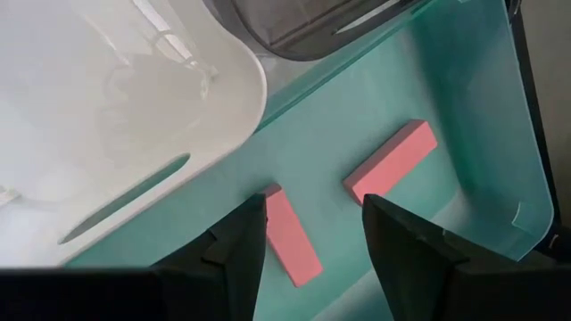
Q: What depth does the camera see the teal tray at pixel (437, 75) at (centimeters)? Reply in plain English.
A: Roughly 20.6 cm from the viewpoint.
Q: Tell me how wide the pink block at pixel (407, 147) is. Report lengths in centimeters. Reply in plain English.
A: Roughly 2.6 cm.
Q: wondering how long the pink block at pixel (407, 147) is
Report lengths in centimeters. Reply in plain English.
A: Somewhere around 7.5 cm.
Q: Out of the pink block at pixel (407, 147) and the white tray at pixel (134, 83), which one is the farther away? Reply in plain English.
A: The pink block is more distant.
